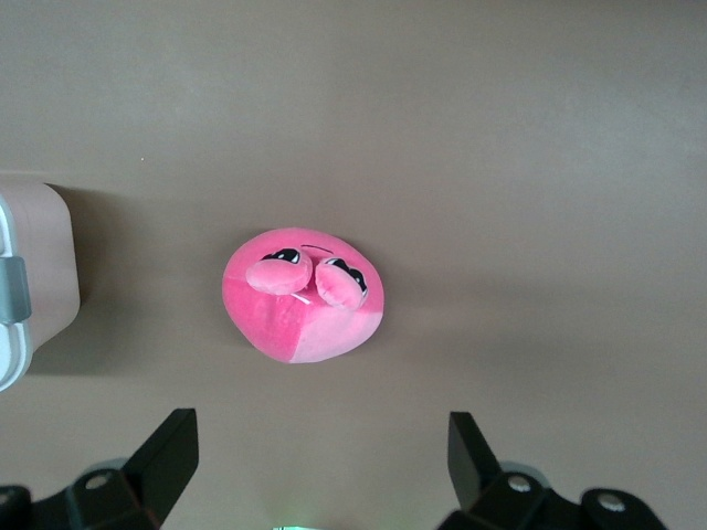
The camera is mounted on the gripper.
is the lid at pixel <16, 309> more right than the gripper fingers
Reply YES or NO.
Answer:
NO
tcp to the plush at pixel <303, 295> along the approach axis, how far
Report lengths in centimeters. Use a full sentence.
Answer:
Moving straight along its axis, the tool tip reaches the level of the plush at pixel <303, 295> after 26.1 centimeters.
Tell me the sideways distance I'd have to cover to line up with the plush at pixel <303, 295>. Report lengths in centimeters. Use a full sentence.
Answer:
The lateral shift required before the jaws line up with the plush at pixel <303, 295> is 3.9 centimeters left.
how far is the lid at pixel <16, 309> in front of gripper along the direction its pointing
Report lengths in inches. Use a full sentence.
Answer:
Along the gripper's pointing direction, the lid at pixel <16, 309> lies ahead of the fingertips by 9.7 inches.
